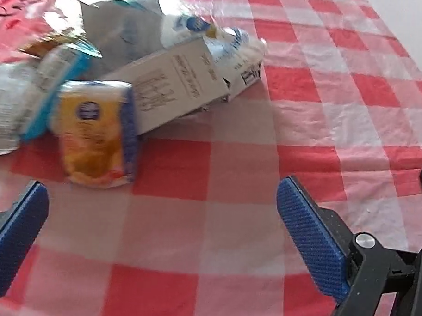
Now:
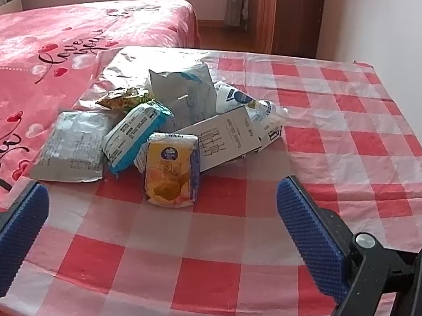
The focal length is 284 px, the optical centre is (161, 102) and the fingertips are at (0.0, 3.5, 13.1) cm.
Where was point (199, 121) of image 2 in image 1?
[137, 62]
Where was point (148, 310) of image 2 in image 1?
out of view
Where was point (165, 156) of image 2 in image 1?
[82, 116]
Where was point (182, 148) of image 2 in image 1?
[106, 103]
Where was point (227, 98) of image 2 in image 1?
[175, 25]
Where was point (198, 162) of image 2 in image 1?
[132, 122]
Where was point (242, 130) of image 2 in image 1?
[199, 72]
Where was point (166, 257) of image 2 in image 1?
[92, 263]
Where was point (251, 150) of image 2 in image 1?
[215, 99]
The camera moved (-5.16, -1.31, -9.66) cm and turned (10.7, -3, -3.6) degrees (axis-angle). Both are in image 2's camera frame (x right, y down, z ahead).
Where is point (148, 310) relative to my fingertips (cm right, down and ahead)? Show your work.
Match in image 1: out of view, so can't triangulate
Estimated depth ≈ 19.6 cm
Right of the camera ≈ -1.1 cm
Down from the camera ≈ 17.9 cm
From the fingertips = (right, down, depth) - fingertips = (-1.1, 17.9, 19.6) - (0.0, 3.5, 13.1) = (-1.1, 14.4, 6.5) cm
Would the fingertips close on that exact spot? no
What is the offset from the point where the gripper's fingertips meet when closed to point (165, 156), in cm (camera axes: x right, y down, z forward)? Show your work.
Match in image 1: (82, 116)
Lens distortion: small
With the camera's turn undone = (82, 116) rotated by (-10.7, 3, 3.6) degrees = (94, 165)
Parallax in x = 94 - 165 = -71 px
Pixels from centre = 94 - 161 = -67 px
Depth = (focal length × move right - pixels from centre × move ahead) / parallax = (284 × (-5.16) - (-67) × (-9.66)) / (-71) = (-1465.44 - 647.22) / (-71) = -2112.66 / (-71) = 29.8 cm
Right of the camera = (x - centre x) × depth / focal length = (165 - 161) × 29.8 / 284 = 0.4 cm
Down from the camera = (y - centre y) × depth / focal length = (156 - 102) × 29.8 / 284 = 5.7 cm
From the fingertips = (right, down, depth) - fingertips = (0.4, 5.7, 29.8) - (0.0, 3.5, 13.1) = (0.4, 2.2, 16.7) cm
Would the fingertips close on that exact spot? no
